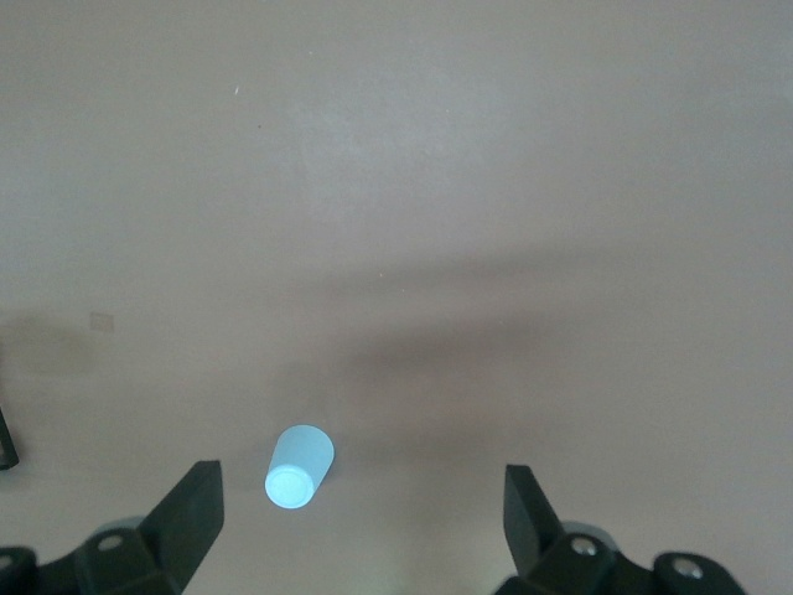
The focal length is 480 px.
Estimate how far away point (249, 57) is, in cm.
52.0
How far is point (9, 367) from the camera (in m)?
0.61
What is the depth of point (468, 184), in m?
0.54
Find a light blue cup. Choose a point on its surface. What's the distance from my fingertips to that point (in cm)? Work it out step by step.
Where the fingertips would meet: at (368, 474), depth ≈ 16.4 cm
Light blue cup: at (304, 451), depth ≈ 56.8 cm
Forward = object depth − fingertip depth = 56.8 − 16.4 = 40.4 cm
Right of the fingertips ≈ -10.3 cm
Down from the fingertips ≈ 12.1 cm
Straight-line distance = √(forward² + right² + down²) = √(40.4² + (-10.3)² + 12.1²) = 43.4 cm
